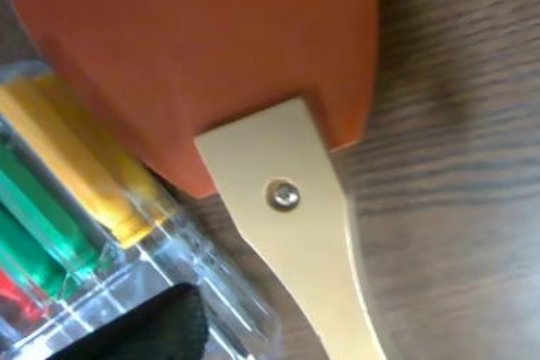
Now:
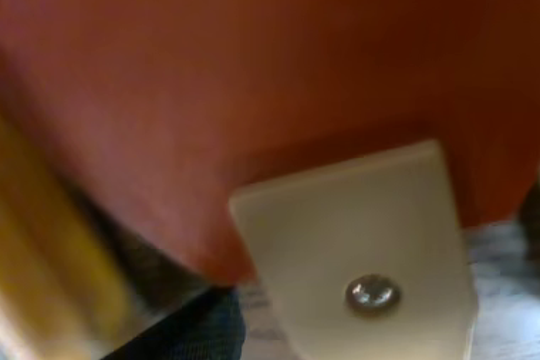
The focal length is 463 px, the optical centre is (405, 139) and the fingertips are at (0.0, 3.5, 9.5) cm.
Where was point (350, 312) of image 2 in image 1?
[272, 207]
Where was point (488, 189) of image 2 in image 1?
[345, 127]
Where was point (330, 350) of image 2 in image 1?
[259, 227]
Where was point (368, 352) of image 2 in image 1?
[283, 229]
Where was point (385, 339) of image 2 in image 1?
[295, 224]
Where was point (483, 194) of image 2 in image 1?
[343, 130]
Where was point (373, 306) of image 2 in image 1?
[286, 204]
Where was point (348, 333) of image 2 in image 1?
[273, 221]
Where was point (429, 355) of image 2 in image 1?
[322, 232]
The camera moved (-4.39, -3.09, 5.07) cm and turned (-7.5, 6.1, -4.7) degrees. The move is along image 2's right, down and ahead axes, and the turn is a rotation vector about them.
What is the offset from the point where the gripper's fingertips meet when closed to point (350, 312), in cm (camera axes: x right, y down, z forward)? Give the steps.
Match in image 1: (272, 207)
Lens distortion: small
With the camera's turn undone = (272, 207) rotated by (7.5, -6.1, 4.7) degrees = (215, 134)
Shift in y = 134 − 312 = -178 px
Pixels from centre = 134 − 139 = -5 px
Depth = (focal length × move down − pixels from centre × move ahead) / shift = (463 × (-3.09) − (-5) × 5.07) / (-178) = (-1430.67 − (-25.35)) / (-178) = -1405.32 / (-178) = 7.9 cm
Right of the camera = (x − centre x) × depth / focal length = (350 − 405) × 7.9 / 463 = -0.9 cm
Down from the camera = (y − centre y) × depth / focal length = (312 − 139) × 7.9 / 463 = 3.0 cm
From the fingertips = (right, down, depth) − fingertips = (-0.9, 3.0, 7.9) − (0.0, 3.5, 9.5) = (-0.9, -0.5, -1.6) cm
Between the fingers? maybe
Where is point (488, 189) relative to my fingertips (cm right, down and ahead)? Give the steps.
Match in image 1: (345, 127)
Lens distortion: small
With the camera's turn undone = (345, 127) rotated by (7.5, -6.1, 4.7) degrees = (297, 58)
Shift in x = 297 − 488 = -191 px
Pixels from centre = 297 − 405 = -108 px
Depth = (focal length × move right − pixels from centre × move ahead) / shift = (463 × (-4.39) − (-108) × 5.07) / (-191) = (-2032.57 − (-547.56)) / (-191) = -1485.01 / (-191) = 7.8 cm
Right of the camera = (x − centre x) × depth / focal length = (488 − 405) × 7.8 / 463 = 1.4 cm
Down from the camera = (y − centre y) × depth / focal length = (189 − 139) × 7.8 / 463 = 0.8 cm
From the fingertips = (right, down, depth) − fingertips = (1.4, 0.8, 7.8) − (0.0, 3.5, 9.5) = (1.4, -2.7, -1.7) cm
Between the fingers? no
